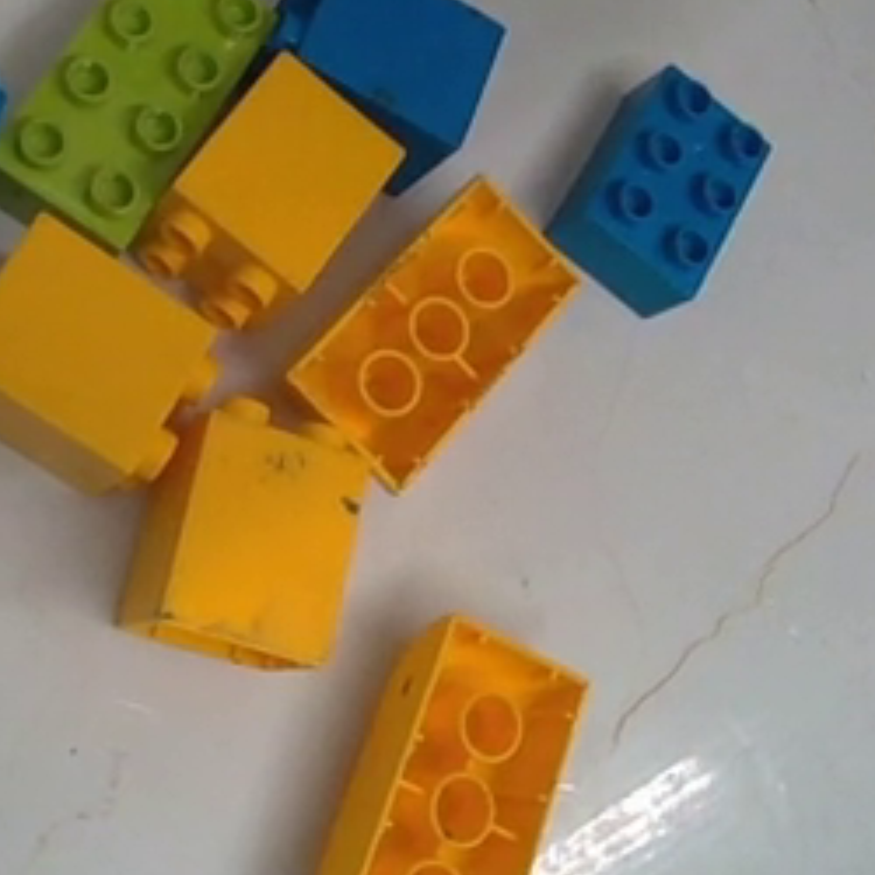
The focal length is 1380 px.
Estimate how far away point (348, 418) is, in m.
0.264
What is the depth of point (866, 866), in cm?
29.8
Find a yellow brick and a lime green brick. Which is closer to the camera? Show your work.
Yellow brick: at (239, 568), depth ≈ 23.7 cm
Lime green brick: at (106, 131), depth ≈ 26.5 cm
Depths: 23.7 < 26.5
Closer to the camera: yellow brick
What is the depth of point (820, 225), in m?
0.342
